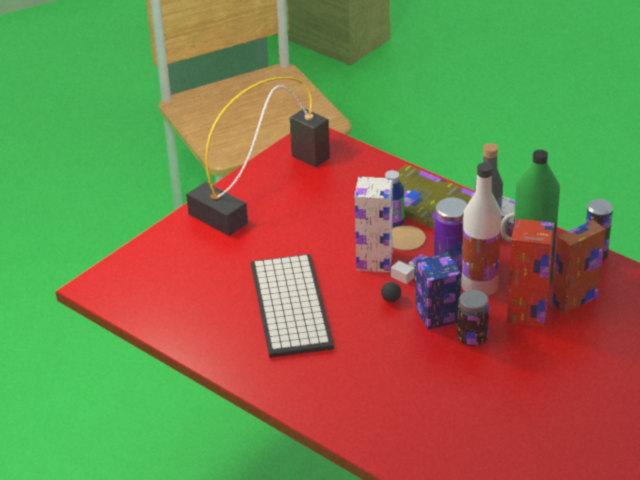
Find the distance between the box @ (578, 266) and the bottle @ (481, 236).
The Euclidean distance from the box @ (578, 266) to the bottle @ (481, 236) measures 0.20m.
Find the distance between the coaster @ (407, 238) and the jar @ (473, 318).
The Euclidean distance from the coaster @ (407, 238) to the jar @ (473, 318) measures 0.38m.
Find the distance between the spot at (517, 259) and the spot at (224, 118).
The Euclidean distance from the spot at (517, 259) to the spot at (224, 118) measures 1.52m.
